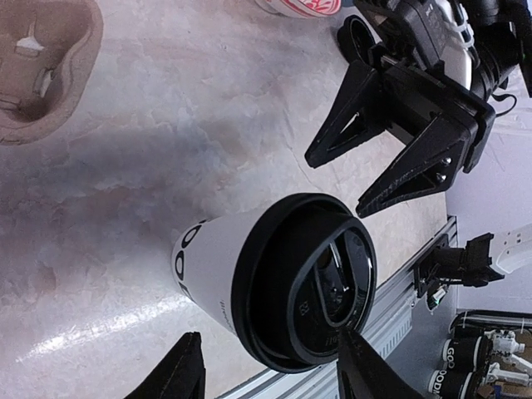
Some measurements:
When the brown cup carrier is spotted before the black lid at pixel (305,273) during a straight side-to-side glance across the photo, toward which side, left or right, is the glance moving?
Right.
If the image were mistakenly rotated 180 degrees, which side of centre would the brown cup carrier land on, left or right?
Right.
